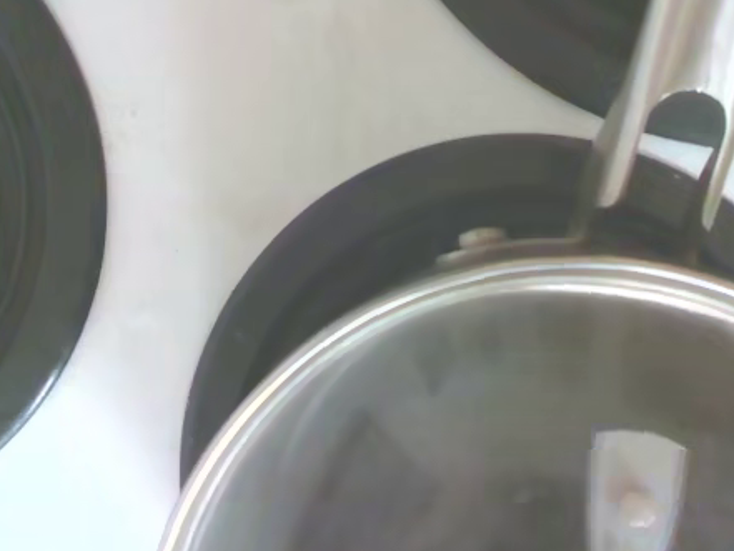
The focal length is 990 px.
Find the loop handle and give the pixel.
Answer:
(628, 531)

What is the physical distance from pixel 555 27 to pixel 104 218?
0.135 metres

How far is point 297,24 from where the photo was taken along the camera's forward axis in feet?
0.917

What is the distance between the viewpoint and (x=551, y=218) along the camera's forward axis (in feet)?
0.883

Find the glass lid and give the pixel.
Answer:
(545, 481)

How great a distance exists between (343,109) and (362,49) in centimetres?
1.7

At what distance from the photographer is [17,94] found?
0.911 ft

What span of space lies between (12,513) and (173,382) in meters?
0.058

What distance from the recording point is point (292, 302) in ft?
0.898

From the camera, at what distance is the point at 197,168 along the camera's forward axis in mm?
282

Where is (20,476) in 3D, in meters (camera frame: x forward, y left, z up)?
(0.285, 0.097, -0.057)

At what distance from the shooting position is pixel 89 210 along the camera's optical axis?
280 mm

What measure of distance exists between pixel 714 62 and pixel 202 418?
167 mm

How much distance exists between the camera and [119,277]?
11.15 inches

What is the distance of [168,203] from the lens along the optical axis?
0.282 meters

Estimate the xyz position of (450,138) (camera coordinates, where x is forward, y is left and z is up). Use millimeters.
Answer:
(279, -23, 38)
